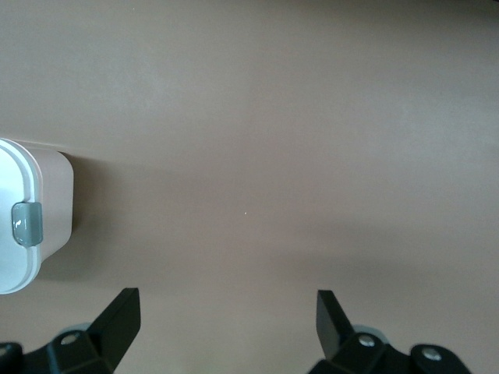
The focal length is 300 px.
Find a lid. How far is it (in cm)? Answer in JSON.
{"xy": [21, 230], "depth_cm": 44.1}
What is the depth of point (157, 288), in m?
0.618
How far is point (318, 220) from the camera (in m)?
0.598
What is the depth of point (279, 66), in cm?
55.0
